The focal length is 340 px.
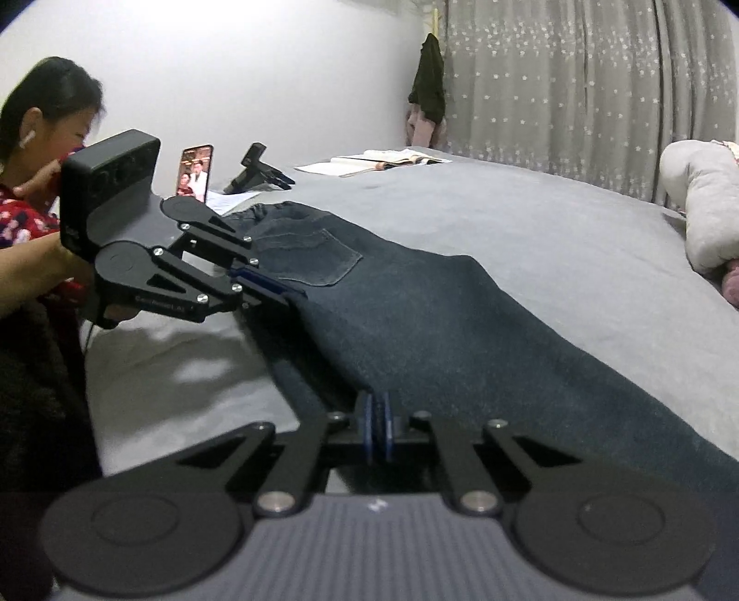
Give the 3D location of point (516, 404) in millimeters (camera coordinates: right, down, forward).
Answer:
(89, 54, 201)

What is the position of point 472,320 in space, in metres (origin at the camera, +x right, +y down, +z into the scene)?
(0.076, 0.000, 0.267)

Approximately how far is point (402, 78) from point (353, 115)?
2.022ft

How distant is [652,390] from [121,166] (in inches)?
17.55

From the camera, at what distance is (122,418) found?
200mm

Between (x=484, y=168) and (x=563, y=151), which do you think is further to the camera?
(x=563, y=151)

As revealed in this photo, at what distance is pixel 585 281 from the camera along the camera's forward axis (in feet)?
1.269

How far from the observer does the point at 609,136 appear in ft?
5.452

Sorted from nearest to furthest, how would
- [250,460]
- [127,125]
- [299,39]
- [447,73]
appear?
[250,460] < [127,125] < [299,39] < [447,73]

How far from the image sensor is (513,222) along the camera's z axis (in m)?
0.594

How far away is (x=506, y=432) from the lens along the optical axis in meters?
0.082

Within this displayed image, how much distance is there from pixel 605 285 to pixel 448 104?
2.577m

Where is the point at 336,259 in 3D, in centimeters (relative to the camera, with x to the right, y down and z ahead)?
(-4.2, -6.4, 36.2)

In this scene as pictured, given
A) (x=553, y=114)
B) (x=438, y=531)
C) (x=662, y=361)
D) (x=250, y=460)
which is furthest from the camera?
(x=553, y=114)

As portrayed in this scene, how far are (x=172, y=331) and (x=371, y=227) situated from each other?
1.170 ft

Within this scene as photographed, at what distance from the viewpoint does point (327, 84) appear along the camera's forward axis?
5.814 feet

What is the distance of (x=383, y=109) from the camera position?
85.77 inches

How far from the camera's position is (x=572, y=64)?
5.164 feet

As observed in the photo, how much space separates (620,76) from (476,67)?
110.9 centimetres

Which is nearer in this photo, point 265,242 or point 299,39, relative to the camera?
point 265,242

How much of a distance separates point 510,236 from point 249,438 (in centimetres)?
53.4

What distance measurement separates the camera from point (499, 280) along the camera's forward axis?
1.258 ft

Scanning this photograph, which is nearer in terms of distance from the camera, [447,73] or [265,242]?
[265,242]
